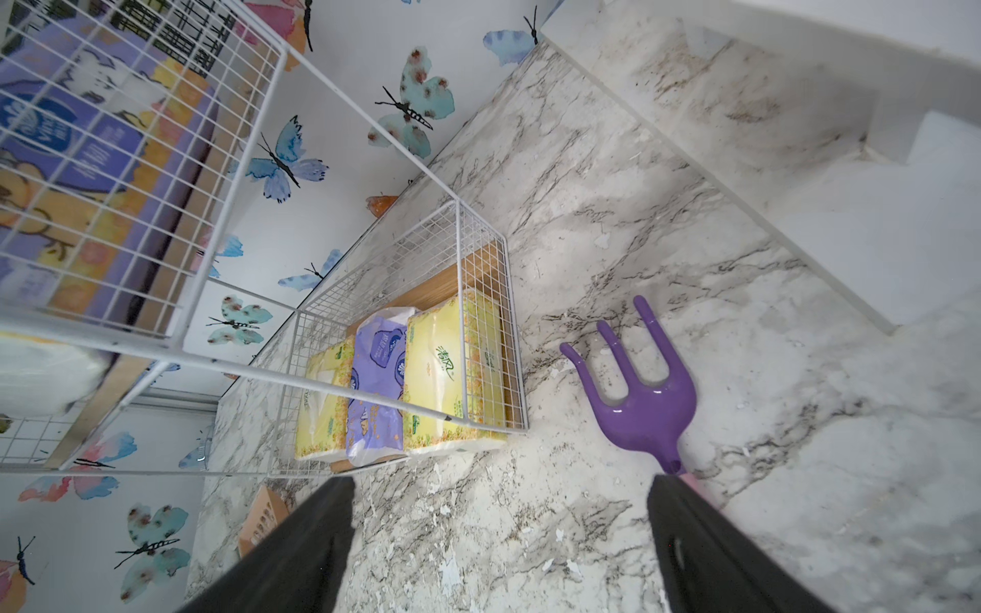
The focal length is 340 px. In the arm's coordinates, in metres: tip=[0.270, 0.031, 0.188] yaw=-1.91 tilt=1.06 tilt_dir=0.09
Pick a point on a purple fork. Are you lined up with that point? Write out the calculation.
Purple fork: pixel (645, 424)
Going straight down, the gripper lands at: (659, 492)
Error right in the image ~ 0.001 m
Error up in the image ~ 0.039 m
Image right, in the arm's axes = (cos(yaw), sin(yaw)) = (cos(-1.91), sin(-1.91)) = (-0.333, -0.943)
Image up, in the arm's axes = (-sin(yaw), cos(yaw)) = (0.943, -0.333)
Move = error right * image right + error up * image up = 0.001 * (-0.333, -0.943) + 0.039 * (0.943, -0.333) = (0.036, -0.014) m
New position = tip + move = (0.270, 0.031) + (0.036, -0.014) = (0.306, 0.017) m
Distance to move = sqrt(0.036**2 + (-0.014)**2) = 0.039 m
Lined up (within 0.02 m)? 0.039 >= 0.02, so no
